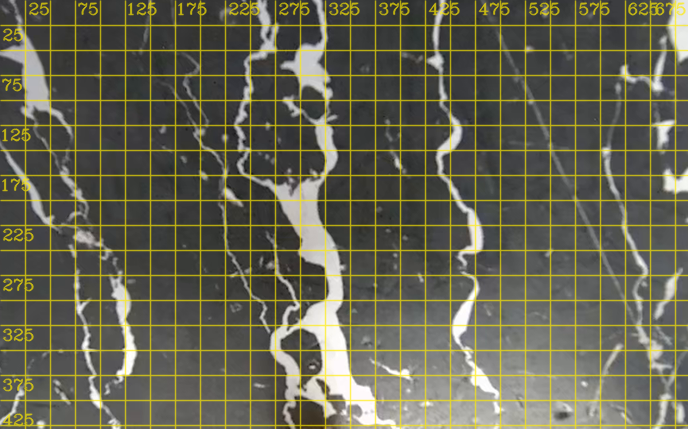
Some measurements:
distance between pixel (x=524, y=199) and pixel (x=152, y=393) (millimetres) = 106
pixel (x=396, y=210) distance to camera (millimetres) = 131
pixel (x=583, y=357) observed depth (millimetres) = 135
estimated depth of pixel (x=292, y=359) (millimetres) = 136
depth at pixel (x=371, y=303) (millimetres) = 133
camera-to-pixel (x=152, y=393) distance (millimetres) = 137
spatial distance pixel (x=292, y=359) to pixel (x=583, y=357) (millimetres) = 75
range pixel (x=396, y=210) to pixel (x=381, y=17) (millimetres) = 41
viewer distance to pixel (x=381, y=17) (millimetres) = 125
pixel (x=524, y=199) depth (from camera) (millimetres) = 130
